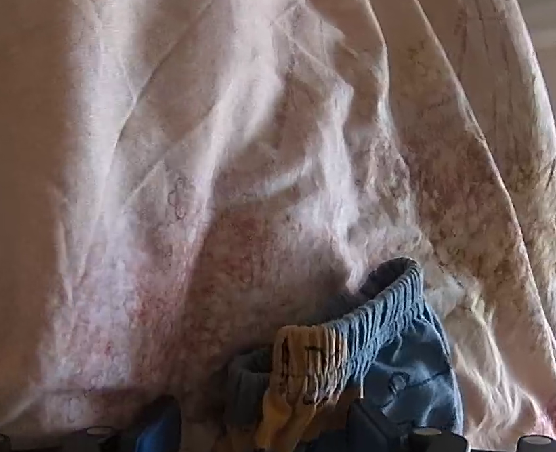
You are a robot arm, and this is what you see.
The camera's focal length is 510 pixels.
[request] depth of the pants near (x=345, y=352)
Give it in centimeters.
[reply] 14.6 cm
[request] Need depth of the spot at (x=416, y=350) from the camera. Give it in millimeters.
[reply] 190 mm
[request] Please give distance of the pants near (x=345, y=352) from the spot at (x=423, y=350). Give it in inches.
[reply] 2.4 in
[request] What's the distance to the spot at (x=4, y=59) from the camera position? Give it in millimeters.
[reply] 111 mm
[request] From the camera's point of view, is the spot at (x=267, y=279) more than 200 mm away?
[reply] No
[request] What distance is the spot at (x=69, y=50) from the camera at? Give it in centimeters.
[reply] 12.0 cm
